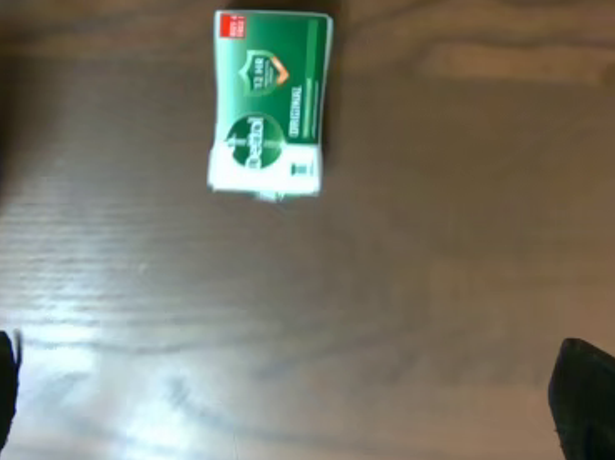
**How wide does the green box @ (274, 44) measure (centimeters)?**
About 5.0cm.

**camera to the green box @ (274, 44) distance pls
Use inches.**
It's 9.9in away.

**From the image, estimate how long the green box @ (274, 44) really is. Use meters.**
0.088m.

